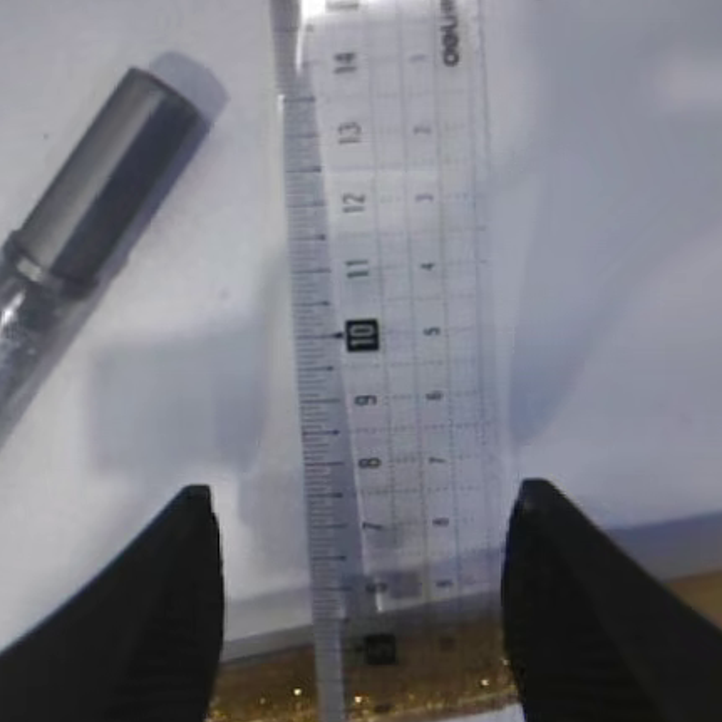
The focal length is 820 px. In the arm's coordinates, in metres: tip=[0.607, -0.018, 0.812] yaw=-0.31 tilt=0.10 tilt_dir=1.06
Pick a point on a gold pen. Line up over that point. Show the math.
Gold pen: at (458, 674)
Spot straight below the gripper: (357, 458)
Error right in the picture ≈ 0.015 m
Error up in the picture ≈ -0.032 m
Picture right, in the arm's axes = (cos(yaw), sin(yaw)) = (cos(-0.31), sin(-0.31)) = (0.952, -0.305)
Picture up, in the arm's axes = (-sin(yaw), cos(yaw)) = (0.305, 0.952)
Move = error right · picture right + error up · picture up = 0.015 · (0.952, -0.305) + (-0.032) · (0.305, 0.952) = (0.005, -0.035) m
Target = tip + move = (0.607, -0.018) + (0.005, -0.035) = (0.612, -0.053) m
Length of the move = √(0.005² + (-0.035)²) = 0.035 m
Already lined up (within 0.02 m)? 0.035 ≥ 0.02, so no
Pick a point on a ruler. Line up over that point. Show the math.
Ruler: at (391, 299)
Spot straight below the gripper: (357, 458)
Error right in the picture ≈ 0.005 m
Error up in the picture ≈ 0.026 m
Picture right, in the arm's axes = (cos(yaw), sin(yaw)) = (cos(-0.31), sin(-0.31)) = (0.952, -0.305)
Picture up, in the arm's axes = (-sin(yaw), cos(yaw)) = (0.305, 0.952)
Move = error right · picture right + error up · picture up = 0.005 · (0.952, -0.305) + 0.026 · (0.305, 0.952) = (0.013, 0.023) m
Target = tip + move = (0.607, -0.018) + (0.013, 0.023) = (0.620, 0.005) m
Length of the move = √(0.013² + 0.023²) = 0.026 m
Already lined up (within 0.02 m)? 0.026 ≥ 0.02, so no
